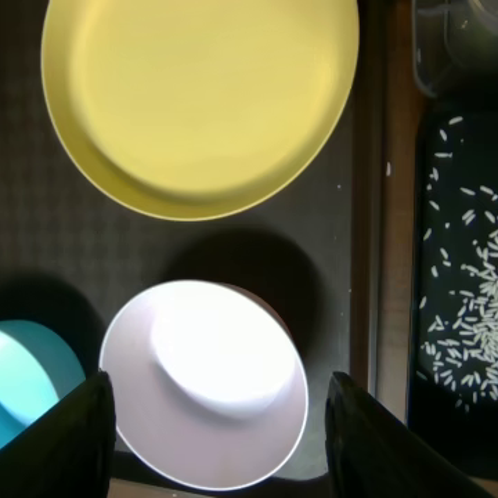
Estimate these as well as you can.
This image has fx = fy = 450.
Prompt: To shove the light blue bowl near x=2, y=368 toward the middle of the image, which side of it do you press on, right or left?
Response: Left

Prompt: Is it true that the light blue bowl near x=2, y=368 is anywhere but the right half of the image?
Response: Yes

